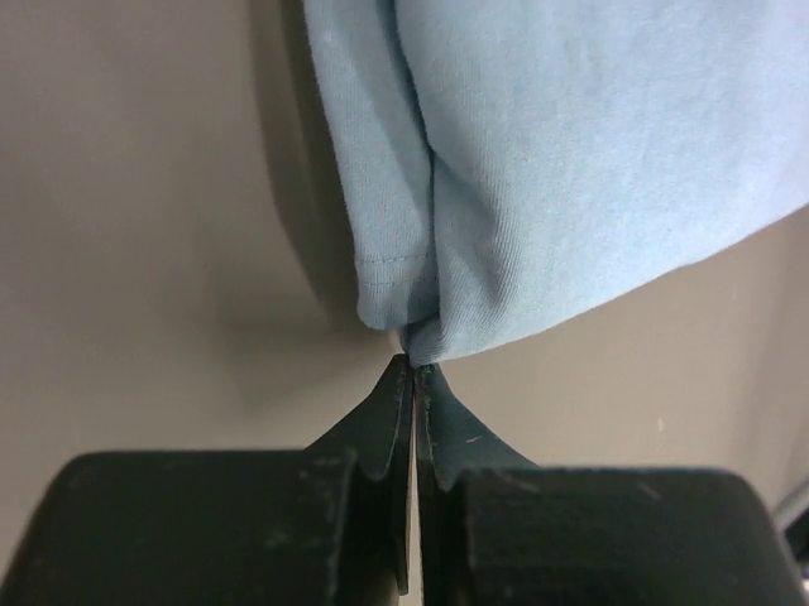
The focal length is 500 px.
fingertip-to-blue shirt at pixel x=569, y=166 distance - 72 millimeters
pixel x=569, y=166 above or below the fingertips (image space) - above
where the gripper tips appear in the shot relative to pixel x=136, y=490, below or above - above
